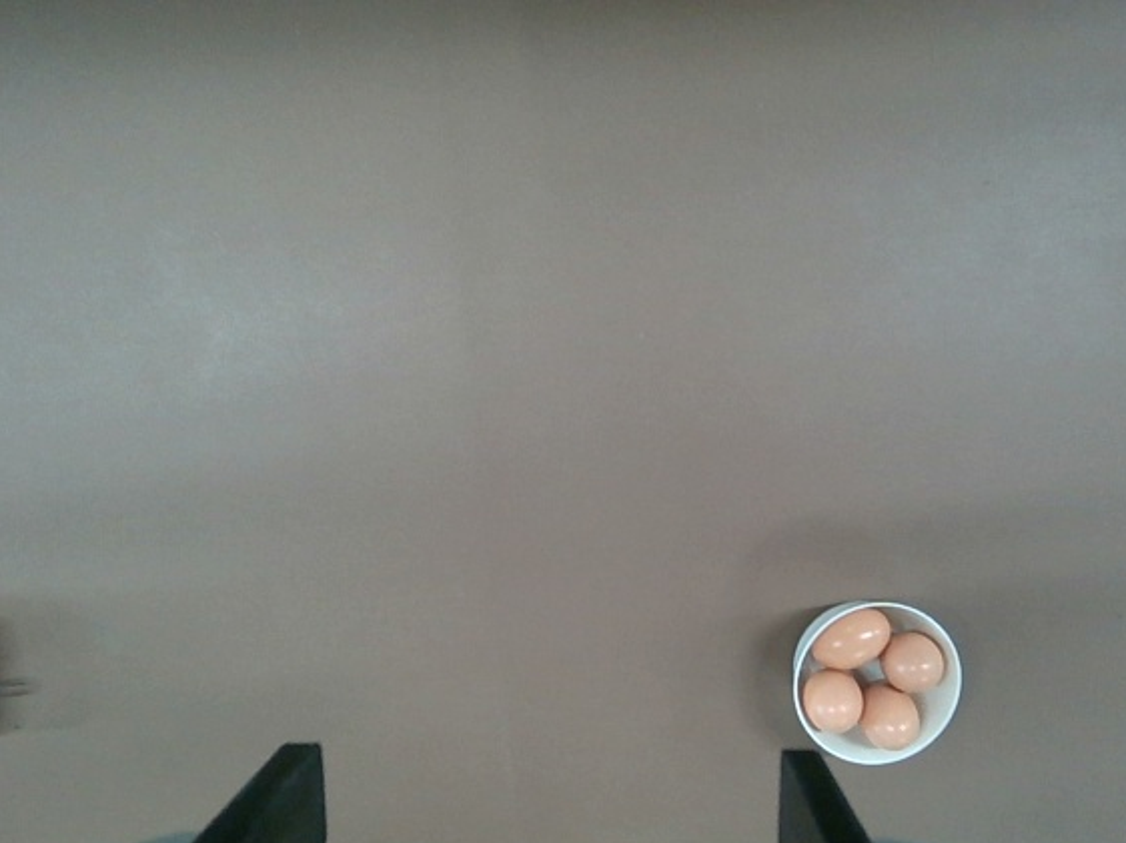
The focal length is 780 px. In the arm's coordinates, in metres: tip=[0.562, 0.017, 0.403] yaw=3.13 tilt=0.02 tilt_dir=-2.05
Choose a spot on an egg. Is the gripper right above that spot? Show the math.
Egg: at (830, 695)
Where the gripper would land: (584, 512)
Gap right in the picture ≈ 0.167 m
Gap up in the picture ≈ -0.124 m
Picture right, in the arm's axes = (cos(yaw), sin(yaw)) = (cos(3.13), sin(3.13)) = (-1.000, 0.012)
Picture up, in the arm's axes = (-sin(yaw), cos(yaw)) = (-0.012, -1.000)
Move = gap right × picture right + gap up × picture up = 0.167 × (-1.000, 0.012) + (-0.124) × (-0.012, -1.000) = (-0.166, 0.126) m
Target = tip + move = (0.562, 0.017) + (-0.166, 0.126) = (0.396, 0.143) m
Distance to move = √((-0.166)² + 0.126²) = 0.208 m
Lined up (within 0.02 m)? 0.208 ≥ 0.02, so no
